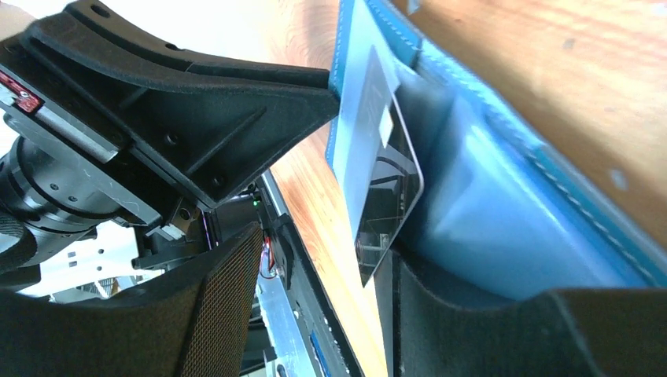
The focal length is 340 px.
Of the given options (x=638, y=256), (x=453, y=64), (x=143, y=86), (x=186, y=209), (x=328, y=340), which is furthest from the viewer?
(x=328, y=340)

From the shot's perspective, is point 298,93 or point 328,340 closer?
point 298,93

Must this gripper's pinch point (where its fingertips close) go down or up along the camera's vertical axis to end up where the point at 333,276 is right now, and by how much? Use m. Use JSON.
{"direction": "down", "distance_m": 0.046}

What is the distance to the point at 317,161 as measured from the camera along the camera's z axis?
229 mm

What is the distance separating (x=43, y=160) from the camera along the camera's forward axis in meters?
0.15

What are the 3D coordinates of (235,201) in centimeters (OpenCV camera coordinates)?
(-11.8, 1.8, 42.2)

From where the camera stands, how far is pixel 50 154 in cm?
13.7

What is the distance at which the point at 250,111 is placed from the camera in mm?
156

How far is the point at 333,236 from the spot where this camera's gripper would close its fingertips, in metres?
0.08

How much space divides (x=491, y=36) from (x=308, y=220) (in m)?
0.21

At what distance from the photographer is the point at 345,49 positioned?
14.0 cm

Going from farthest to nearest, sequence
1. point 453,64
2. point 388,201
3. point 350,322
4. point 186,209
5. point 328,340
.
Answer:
point 328,340, point 350,322, point 186,209, point 388,201, point 453,64

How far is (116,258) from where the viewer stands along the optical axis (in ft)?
1.17

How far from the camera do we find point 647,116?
0.06m

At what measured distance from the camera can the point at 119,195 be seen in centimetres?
14.9

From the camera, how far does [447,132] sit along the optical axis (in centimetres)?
9.0

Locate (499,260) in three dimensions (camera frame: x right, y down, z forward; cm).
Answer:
(4.1, 1.8, 8.2)

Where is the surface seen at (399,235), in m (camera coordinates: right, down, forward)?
(0.025, 0.018, 0.123)

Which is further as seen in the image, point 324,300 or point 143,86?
point 324,300

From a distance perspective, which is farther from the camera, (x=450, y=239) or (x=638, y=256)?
(x=450, y=239)

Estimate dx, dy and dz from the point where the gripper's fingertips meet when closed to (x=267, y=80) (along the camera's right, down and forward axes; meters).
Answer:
(-0.023, -0.070, 0.010)

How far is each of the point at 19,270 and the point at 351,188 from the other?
0.692ft

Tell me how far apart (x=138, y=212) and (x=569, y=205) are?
16.2cm

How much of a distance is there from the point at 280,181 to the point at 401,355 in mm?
283

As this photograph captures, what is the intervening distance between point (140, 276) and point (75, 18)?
310mm

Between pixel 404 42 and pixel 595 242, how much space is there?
6.9 cm

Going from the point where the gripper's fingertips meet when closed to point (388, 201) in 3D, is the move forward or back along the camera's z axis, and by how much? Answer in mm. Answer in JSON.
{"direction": "back", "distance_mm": 39}
